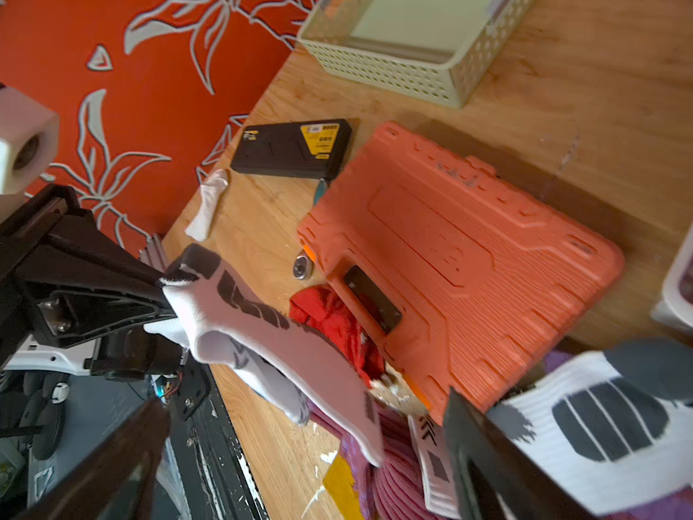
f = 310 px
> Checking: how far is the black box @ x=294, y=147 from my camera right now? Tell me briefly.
0.524 m from the camera.
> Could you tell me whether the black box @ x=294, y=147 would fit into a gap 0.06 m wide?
no
